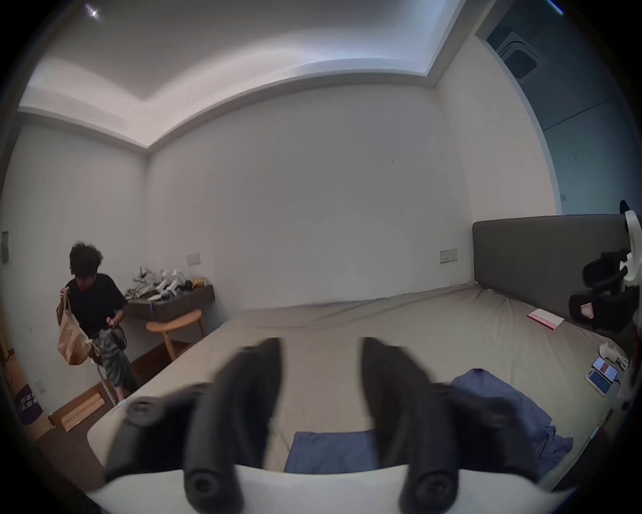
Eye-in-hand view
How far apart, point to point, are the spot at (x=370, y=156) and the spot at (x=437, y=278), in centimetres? Estimated: 108.5cm.
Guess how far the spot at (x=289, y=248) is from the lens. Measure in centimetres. 141.3cm, roughly.
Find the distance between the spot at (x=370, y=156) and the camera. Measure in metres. Depth: 1.289m.
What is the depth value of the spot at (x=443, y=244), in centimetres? The depth is 129.6cm.
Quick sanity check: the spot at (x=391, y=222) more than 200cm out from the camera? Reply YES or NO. NO
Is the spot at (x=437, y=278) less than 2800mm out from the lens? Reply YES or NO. YES
